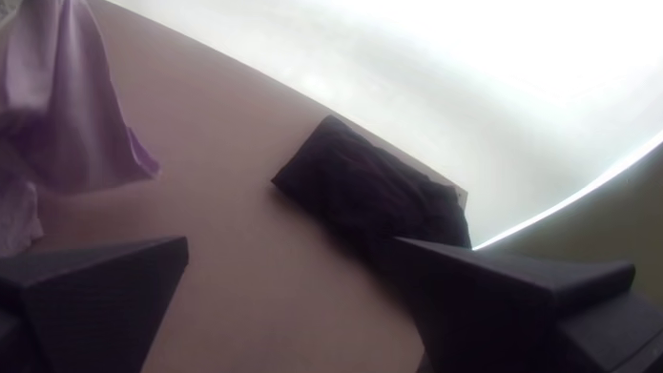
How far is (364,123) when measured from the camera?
2.550ft

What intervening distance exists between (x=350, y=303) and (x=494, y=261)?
43.7 centimetres

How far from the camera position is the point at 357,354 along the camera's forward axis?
0.445 metres

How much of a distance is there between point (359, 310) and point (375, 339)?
0.054 meters

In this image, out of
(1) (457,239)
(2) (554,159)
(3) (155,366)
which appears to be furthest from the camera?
(2) (554,159)

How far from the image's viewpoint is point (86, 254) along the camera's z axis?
56 mm

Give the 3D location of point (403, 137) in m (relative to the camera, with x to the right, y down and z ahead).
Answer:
(0.173, -0.114, 0.768)

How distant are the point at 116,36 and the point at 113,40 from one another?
0.013 metres

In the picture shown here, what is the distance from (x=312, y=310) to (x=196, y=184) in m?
0.259

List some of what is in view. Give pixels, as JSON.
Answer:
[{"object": "hanging t-shirt", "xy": [57, 97]}]

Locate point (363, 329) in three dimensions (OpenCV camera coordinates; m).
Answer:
(0.053, 0.217, 0.465)

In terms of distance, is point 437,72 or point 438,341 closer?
point 438,341

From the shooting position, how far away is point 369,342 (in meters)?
0.458

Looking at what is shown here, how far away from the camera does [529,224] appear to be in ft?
2.651

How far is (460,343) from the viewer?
0.071 m

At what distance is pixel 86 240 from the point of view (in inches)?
14.91

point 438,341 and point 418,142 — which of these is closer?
point 438,341

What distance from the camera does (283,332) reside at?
428 millimetres
